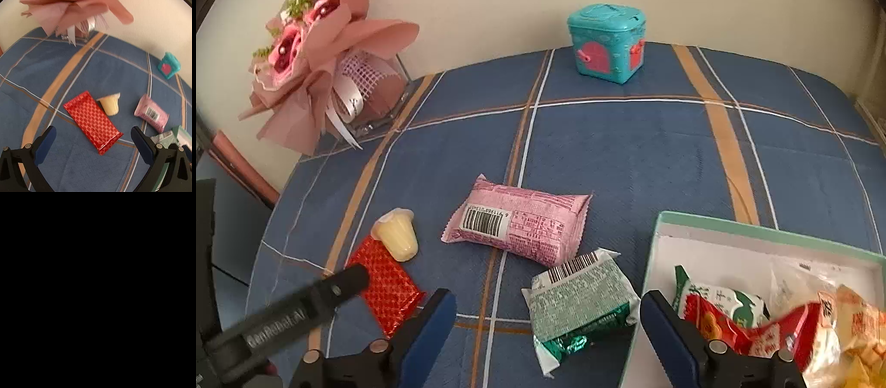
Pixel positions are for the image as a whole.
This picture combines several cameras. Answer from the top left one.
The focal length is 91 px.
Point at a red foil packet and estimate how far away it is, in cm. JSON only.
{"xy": [92, 121], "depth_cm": 16.8}
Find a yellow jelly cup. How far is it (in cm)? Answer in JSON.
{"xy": [109, 105], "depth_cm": 16.5}
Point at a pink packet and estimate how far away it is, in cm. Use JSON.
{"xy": [152, 114], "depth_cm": 16.5}
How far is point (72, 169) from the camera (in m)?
0.133
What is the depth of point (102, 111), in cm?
17.9
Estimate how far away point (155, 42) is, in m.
0.269
